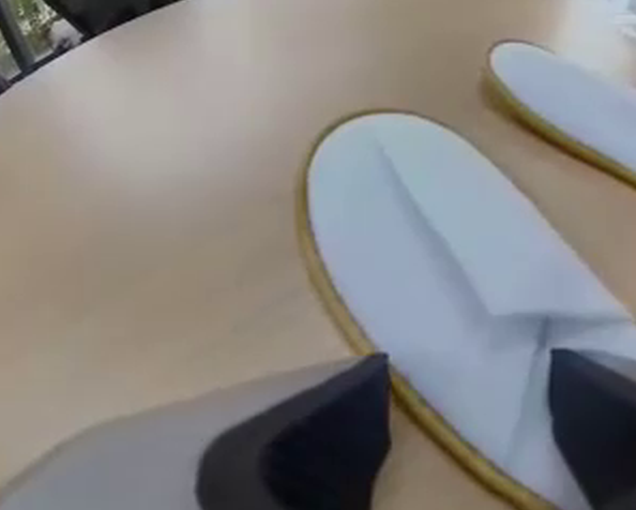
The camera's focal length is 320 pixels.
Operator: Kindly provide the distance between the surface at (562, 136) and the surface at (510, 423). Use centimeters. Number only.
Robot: 15.7
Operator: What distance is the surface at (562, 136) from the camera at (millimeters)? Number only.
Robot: 139
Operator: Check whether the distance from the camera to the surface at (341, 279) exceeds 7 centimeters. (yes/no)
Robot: Yes.
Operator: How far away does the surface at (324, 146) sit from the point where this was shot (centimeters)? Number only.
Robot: 17.8
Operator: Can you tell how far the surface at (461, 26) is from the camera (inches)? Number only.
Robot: 9.9
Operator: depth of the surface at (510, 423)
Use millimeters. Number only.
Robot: 90
